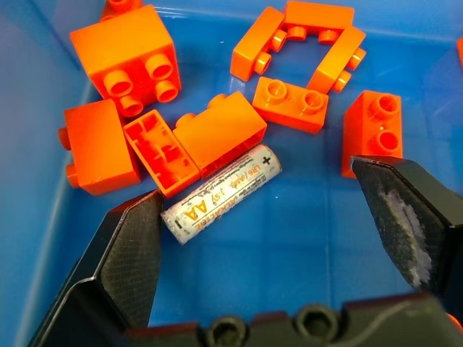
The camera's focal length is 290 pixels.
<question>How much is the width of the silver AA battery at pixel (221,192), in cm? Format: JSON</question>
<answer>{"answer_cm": 1.4}</answer>
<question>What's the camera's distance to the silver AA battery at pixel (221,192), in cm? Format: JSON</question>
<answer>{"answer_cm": 10.7}</answer>
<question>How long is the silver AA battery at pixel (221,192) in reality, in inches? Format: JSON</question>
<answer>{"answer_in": 2.0}</answer>
